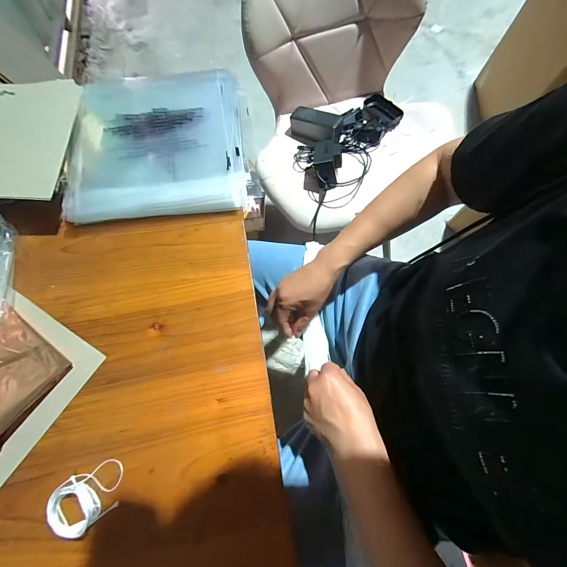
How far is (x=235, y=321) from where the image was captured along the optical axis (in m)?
0.308

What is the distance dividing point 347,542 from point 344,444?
12.1 centimetres

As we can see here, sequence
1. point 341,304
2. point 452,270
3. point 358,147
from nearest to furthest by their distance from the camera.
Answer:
point 452,270 < point 341,304 < point 358,147

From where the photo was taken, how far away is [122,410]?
27.6cm

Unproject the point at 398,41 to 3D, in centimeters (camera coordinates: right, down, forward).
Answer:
(27.4, -57.7, 66.7)

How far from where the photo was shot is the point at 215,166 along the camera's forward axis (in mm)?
349

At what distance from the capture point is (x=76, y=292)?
1.034 feet

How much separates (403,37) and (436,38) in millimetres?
1152

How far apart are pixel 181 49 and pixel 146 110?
167.0 centimetres

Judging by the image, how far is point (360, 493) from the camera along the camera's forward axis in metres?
0.286

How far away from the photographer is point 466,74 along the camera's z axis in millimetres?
1329

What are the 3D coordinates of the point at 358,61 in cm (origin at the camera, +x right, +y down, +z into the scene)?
(19.0, -55.9, 70.5)

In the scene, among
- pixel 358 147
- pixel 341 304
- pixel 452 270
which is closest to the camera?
pixel 452 270

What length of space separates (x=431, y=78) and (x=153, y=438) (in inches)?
70.77

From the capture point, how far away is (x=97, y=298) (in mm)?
314

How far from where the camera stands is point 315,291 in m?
0.403

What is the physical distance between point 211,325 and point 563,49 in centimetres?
146.1

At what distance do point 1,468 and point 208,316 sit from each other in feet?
0.738

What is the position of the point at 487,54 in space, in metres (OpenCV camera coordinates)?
(0.979, -1.096, 1.342)

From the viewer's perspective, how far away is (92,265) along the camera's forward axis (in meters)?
0.328

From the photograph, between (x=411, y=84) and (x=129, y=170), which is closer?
(x=129, y=170)

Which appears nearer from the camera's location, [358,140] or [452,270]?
[452,270]

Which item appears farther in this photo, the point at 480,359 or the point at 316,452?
the point at 316,452
